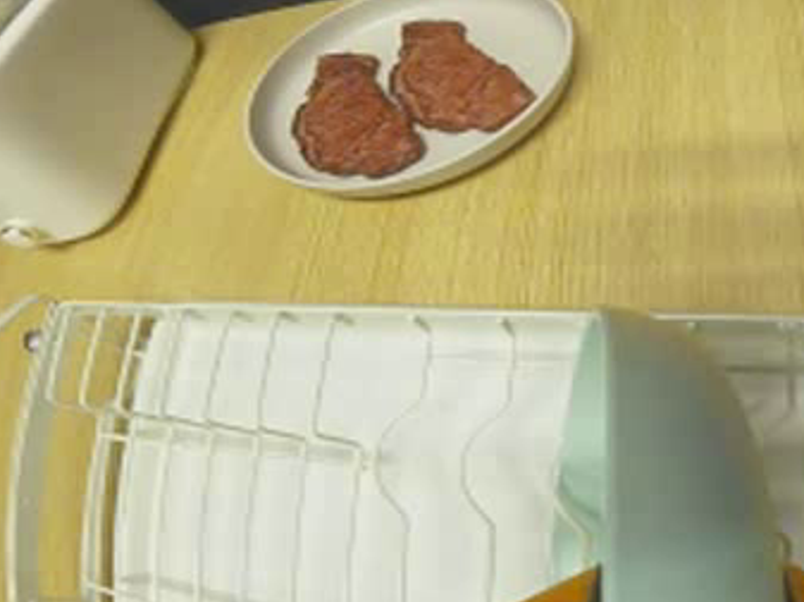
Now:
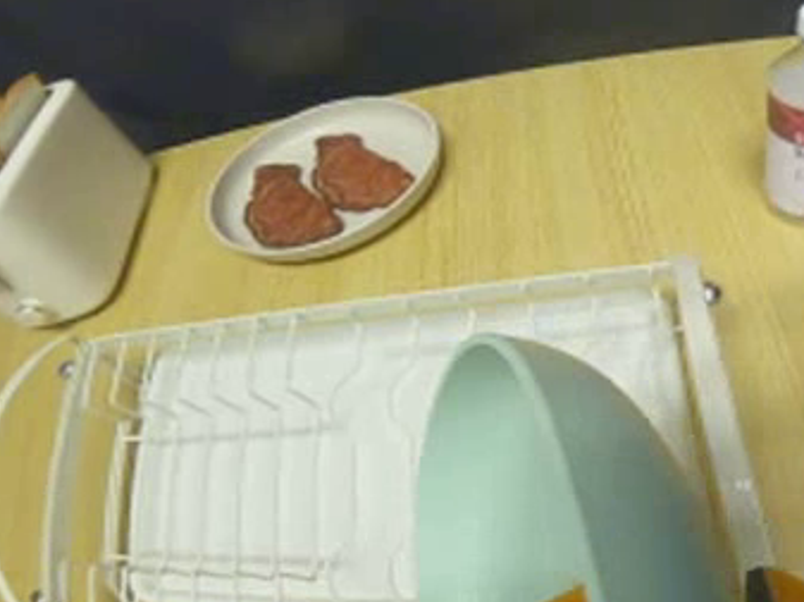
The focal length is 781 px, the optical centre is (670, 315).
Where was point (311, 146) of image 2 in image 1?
[396, 34]
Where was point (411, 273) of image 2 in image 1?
[511, 231]
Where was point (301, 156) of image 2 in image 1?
[381, 46]
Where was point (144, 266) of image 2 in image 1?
[163, 178]
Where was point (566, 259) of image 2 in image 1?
[736, 244]
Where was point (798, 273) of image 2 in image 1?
out of view
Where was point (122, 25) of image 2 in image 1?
out of view
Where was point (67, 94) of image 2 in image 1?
out of view
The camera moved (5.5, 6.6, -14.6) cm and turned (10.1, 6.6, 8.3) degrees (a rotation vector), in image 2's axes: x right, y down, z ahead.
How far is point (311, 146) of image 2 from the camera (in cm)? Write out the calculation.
Same point in image 1: (396, 34)
Lens distortion: too large to triangulate
Depth: about 56.8 cm
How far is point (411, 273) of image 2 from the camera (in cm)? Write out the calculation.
Same point in image 1: (511, 231)
Lens distortion: too large to triangulate
Depth: about 50.2 cm
